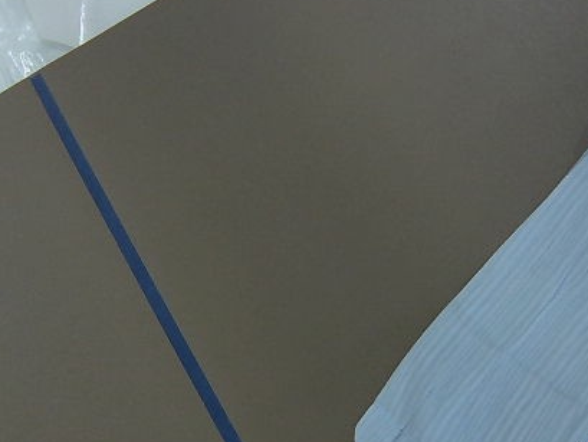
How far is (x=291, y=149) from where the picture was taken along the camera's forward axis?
500 mm

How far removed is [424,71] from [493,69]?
0.164 ft

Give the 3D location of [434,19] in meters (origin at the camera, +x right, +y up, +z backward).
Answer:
(0.107, 0.152, -0.519)

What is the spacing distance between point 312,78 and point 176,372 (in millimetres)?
240

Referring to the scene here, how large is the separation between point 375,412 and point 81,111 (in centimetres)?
32.0

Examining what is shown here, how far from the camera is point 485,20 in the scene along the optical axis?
1.684ft

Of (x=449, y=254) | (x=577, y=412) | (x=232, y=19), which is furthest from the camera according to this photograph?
(x=232, y=19)

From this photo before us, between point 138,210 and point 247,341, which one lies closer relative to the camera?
point 247,341

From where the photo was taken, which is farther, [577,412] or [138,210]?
[138,210]

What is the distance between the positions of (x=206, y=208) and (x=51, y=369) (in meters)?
0.159

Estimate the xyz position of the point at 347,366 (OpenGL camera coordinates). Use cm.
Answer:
(3.6, -9.8, -44.7)

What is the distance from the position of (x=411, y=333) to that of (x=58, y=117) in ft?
1.043

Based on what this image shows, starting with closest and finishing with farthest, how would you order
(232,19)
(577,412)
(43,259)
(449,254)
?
(577,412)
(449,254)
(43,259)
(232,19)

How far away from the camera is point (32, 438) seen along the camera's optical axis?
1.499 ft

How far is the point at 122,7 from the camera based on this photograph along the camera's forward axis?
0.667m

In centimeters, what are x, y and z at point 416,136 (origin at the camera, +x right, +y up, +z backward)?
(8.9, 6.1, -49.2)

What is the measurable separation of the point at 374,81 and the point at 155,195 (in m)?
0.184

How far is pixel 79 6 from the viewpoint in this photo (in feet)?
2.215

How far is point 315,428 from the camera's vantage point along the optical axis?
0.437 metres

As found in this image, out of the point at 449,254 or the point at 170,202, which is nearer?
the point at 449,254

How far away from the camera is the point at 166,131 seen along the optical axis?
0.516 metres

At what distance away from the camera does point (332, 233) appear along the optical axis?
476mm

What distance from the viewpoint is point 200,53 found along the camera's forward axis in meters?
0.533
